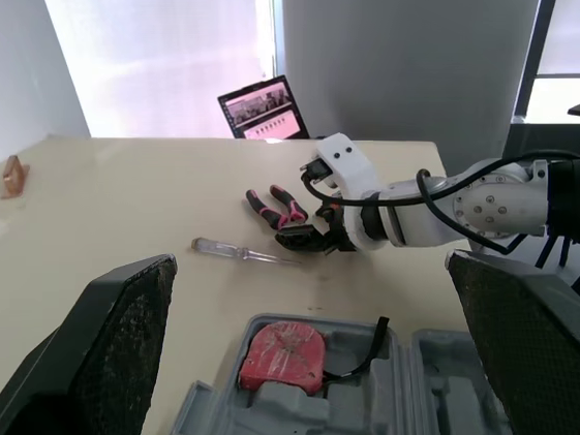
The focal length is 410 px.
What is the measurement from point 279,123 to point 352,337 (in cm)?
85.3

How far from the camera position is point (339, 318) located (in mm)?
357

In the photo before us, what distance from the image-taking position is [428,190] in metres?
0.328

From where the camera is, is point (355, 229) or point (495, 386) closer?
point (495, 386)

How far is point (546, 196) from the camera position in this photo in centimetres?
29.9

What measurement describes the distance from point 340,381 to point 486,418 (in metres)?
0.096

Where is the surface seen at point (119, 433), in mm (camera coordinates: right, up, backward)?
(-28, -36, -65)

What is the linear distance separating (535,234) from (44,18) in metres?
0.919

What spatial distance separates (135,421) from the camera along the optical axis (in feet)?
0.237

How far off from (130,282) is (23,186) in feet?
2.346

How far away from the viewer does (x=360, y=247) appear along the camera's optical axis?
15.72 inches

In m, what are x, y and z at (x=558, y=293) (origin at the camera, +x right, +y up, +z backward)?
(0.047, -0.013, -0.072)

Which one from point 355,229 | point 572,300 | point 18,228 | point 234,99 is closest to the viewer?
point 572,300

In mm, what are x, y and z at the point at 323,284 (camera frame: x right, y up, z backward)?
(32, -66, -398)

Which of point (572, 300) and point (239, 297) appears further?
point (239, 297)

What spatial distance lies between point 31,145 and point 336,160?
678mm

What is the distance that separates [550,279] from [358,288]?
0.319 m

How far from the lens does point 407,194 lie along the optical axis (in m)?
0.345

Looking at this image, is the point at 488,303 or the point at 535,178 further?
the point at 535,178

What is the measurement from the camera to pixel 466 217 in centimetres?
32.4

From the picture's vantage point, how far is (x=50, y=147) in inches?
31.73

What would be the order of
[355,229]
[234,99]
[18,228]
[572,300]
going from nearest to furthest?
[572,300] < [355,229] < [18,228] < [234,99]

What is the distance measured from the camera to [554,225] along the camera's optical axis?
11.97 inches
